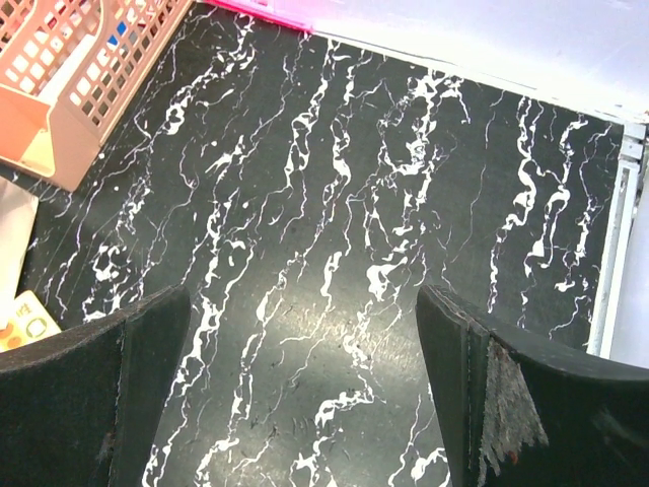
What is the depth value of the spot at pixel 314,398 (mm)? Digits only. 409
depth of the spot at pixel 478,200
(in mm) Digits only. 469
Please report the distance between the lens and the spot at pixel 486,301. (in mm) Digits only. 437
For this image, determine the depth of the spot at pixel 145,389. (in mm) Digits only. 109
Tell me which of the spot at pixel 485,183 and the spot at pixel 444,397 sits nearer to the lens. spot at pixel 444,397
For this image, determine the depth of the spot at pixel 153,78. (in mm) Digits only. 508
